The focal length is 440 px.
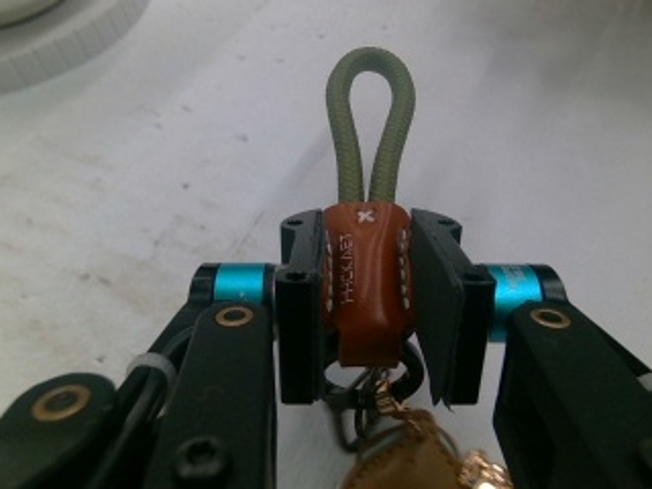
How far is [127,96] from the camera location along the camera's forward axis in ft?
0.653

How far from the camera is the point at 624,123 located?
0.188 meters

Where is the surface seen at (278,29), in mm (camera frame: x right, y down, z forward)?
(-25, -111, 227)

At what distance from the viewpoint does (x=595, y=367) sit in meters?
0.060

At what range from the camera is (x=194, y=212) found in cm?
16.4

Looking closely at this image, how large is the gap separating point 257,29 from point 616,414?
0.230 metres

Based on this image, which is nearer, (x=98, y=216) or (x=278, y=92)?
(x=98, y=216)

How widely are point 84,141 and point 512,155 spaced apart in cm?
17.6

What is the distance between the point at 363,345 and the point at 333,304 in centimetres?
1.1

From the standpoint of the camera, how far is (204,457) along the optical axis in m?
0.048

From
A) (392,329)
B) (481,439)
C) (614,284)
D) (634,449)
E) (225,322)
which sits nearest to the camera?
(634,449)

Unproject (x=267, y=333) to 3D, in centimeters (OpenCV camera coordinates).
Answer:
(-0.9, 1.4, 7.0)

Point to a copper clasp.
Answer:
[388, 398]

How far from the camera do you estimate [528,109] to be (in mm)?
193

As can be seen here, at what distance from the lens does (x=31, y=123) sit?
7.51 inches

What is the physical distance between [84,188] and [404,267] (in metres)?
0.133

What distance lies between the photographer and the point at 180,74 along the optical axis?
20.8cm

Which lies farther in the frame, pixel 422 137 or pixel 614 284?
pixel 422 137
